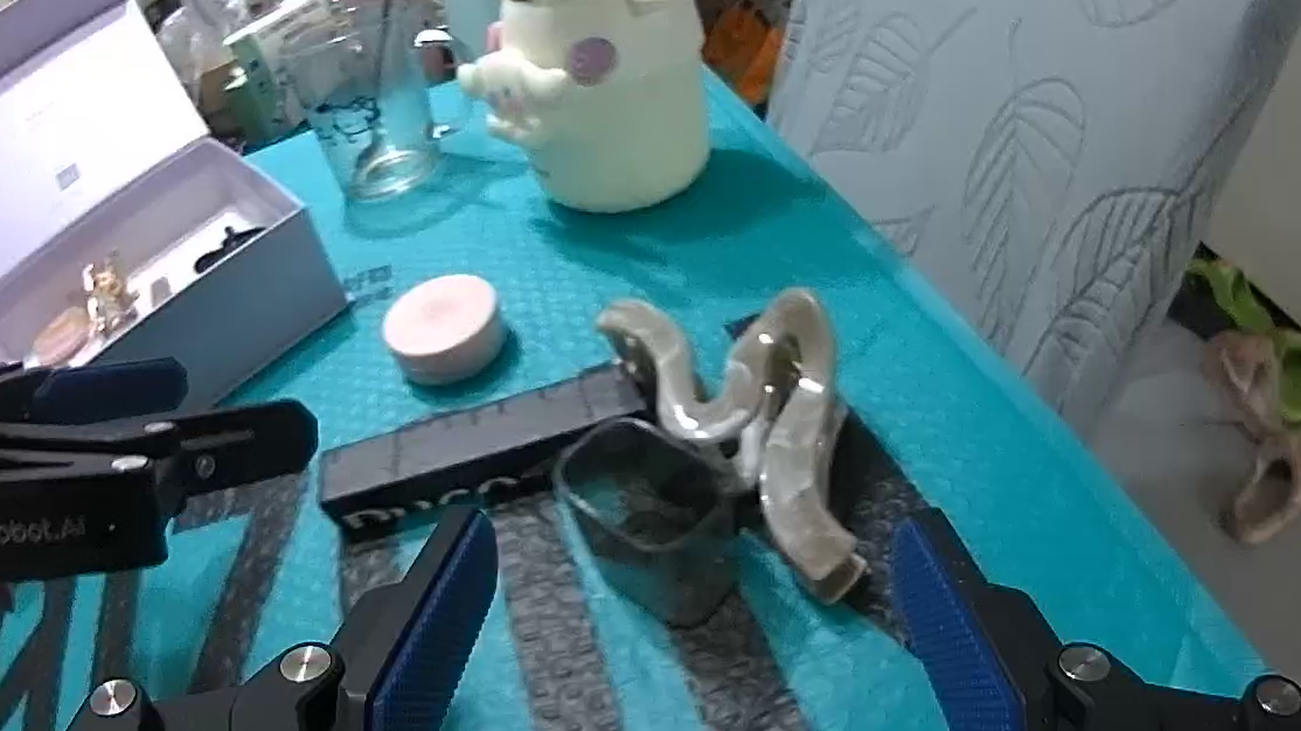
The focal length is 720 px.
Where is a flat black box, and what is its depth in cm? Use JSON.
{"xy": [487, 443], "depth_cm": 22.9}
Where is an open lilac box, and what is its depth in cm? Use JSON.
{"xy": [243, 275], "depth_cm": 28.2}
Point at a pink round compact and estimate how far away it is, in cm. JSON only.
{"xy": [445, 325], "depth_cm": 27.6}
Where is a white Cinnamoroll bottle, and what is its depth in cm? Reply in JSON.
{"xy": [592, 77], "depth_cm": 29.1}
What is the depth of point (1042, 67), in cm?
34.2
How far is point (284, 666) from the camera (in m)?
0.07
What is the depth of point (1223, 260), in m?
1.27
